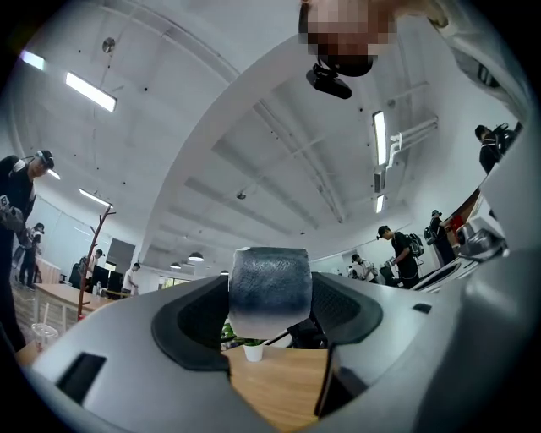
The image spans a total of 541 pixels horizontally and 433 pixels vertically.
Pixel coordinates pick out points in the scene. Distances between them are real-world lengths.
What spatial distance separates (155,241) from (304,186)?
6.391 metres

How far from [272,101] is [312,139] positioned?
101.7 centimetres

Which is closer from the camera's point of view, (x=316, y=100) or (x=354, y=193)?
(x=316, y=100)

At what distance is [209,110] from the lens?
2.192 feet

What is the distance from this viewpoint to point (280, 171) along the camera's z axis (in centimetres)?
293.4

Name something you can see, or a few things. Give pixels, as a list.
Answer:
- table [283,385]

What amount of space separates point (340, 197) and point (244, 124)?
11.364ft

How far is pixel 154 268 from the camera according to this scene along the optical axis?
4390 millimetres

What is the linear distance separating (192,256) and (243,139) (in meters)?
3.612

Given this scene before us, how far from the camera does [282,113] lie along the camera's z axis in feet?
5.691

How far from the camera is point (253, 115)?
1.803 meters

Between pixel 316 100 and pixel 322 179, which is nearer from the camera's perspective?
pixel 316 100

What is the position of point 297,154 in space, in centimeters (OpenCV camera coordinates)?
(55.0, -117.4, 231.5)

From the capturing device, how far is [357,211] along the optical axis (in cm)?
466.6

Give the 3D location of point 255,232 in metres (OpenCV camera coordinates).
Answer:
(-0.574, 0.767, 5.533)

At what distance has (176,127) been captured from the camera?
1772 millimetres

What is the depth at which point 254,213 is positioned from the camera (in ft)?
14.249

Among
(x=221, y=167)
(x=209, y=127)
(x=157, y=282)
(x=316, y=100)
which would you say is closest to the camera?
(x=209, y=127)
